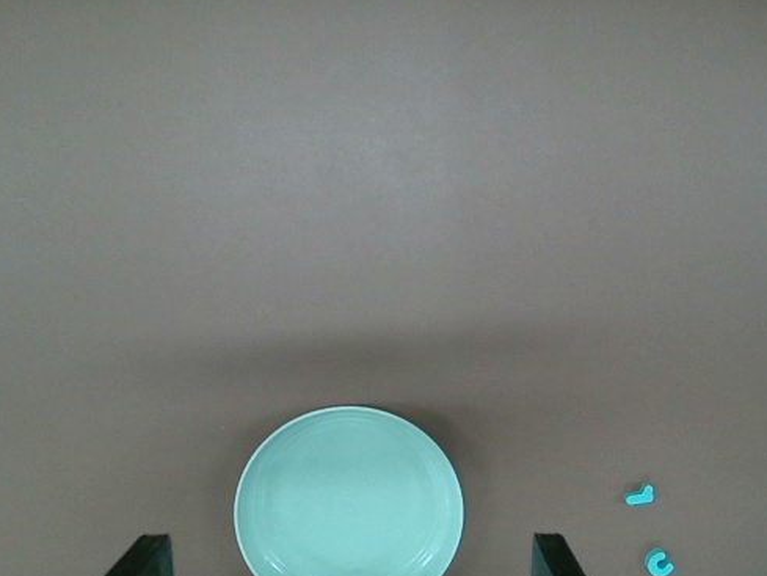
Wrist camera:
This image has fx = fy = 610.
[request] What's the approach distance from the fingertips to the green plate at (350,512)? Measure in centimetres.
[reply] 37.1 centimetres.
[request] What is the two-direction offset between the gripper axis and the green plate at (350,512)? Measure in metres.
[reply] 0.028 metres left; 0.146 metres down.
